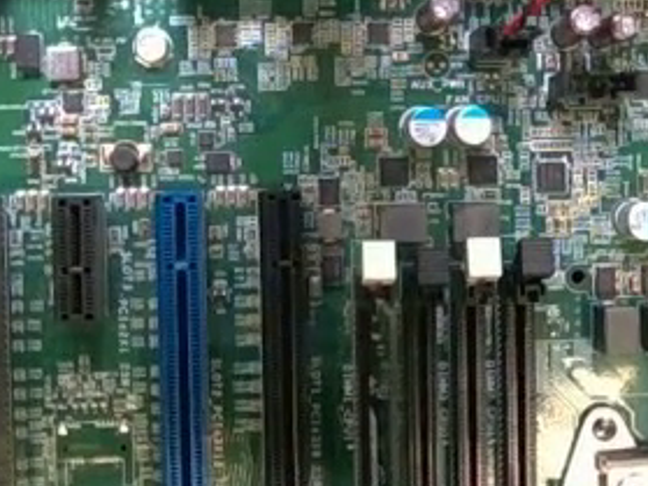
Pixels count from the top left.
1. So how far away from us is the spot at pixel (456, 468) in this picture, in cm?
Close to 19.5 cm.
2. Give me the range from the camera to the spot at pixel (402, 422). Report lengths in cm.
19.4 cm.
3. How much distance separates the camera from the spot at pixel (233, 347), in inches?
Roughly 7.6 in.
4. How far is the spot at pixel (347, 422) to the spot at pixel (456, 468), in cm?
About 2.5 cm apart.
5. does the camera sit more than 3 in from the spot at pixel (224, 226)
yes
